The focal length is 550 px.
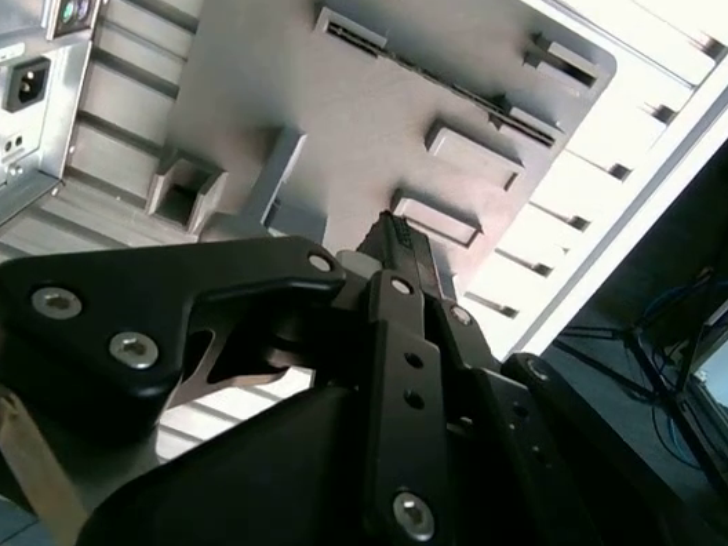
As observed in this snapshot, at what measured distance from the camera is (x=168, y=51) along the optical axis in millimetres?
310

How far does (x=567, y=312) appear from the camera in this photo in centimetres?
39.4

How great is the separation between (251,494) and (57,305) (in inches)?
1.53

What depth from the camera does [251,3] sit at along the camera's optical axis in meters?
0.291

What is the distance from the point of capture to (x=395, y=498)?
0.067 m

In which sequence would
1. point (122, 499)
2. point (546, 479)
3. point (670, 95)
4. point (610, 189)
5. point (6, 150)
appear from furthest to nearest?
point (610, 189) > point (670, 95) > point (6, 150) > point (546, 479) > point (122, 499)

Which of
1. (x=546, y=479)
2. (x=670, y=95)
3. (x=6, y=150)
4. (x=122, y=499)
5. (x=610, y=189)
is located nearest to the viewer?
(x=122, y=499)

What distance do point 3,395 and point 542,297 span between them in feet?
1.180

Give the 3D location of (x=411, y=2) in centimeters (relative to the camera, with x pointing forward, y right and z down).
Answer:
(28.8, 2.5, -14.2)

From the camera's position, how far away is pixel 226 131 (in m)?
0.327

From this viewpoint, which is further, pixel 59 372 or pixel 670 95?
pixel 670 95

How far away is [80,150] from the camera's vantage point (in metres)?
0.341

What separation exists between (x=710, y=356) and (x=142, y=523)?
1494mm

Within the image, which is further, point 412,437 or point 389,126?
point 389,126

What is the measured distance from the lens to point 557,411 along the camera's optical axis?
110mm

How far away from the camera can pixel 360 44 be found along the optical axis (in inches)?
10.99

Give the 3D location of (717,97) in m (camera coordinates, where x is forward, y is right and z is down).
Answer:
(0.315, 0.203, -0.101)

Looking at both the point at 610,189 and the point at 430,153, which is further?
the point at 610,189

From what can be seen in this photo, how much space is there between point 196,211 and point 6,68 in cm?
11.2

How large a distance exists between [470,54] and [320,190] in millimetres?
118

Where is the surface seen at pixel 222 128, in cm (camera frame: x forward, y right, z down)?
(32.6, -8.4, -8.6)

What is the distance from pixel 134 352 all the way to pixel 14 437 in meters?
0.023

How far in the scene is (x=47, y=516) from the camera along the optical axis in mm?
72
